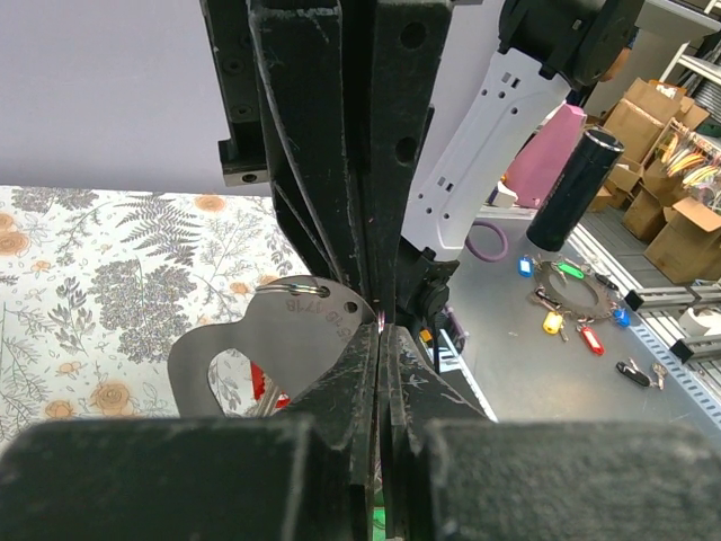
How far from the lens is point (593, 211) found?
313.3cm

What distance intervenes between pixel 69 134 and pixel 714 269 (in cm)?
316.4

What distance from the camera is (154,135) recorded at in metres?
0.665

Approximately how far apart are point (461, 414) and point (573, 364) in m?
0.629

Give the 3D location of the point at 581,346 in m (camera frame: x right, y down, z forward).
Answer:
(0.315, 0.108, 0.666)

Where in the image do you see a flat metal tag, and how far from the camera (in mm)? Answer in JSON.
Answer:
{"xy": [274, 339], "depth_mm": 156}

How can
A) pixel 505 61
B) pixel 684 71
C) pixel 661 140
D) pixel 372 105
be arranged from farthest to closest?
1. pixel 684 71
2. pixel 661 140
3. pixel 505 61
4. pixel 372 105

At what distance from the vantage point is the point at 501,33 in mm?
410

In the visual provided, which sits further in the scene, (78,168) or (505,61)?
(78,168)

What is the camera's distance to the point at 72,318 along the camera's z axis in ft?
1.631

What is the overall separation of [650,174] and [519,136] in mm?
3230

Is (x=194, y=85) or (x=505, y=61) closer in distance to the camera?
(x=505, y=61)

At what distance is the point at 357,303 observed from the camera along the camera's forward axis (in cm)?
15.5

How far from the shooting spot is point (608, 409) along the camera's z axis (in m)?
0.586

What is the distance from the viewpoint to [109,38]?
57.5 centimetres

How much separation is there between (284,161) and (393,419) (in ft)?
0.373

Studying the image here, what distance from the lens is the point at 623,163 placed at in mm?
3300

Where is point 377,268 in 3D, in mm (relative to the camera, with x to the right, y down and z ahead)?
(6, 0, 158)
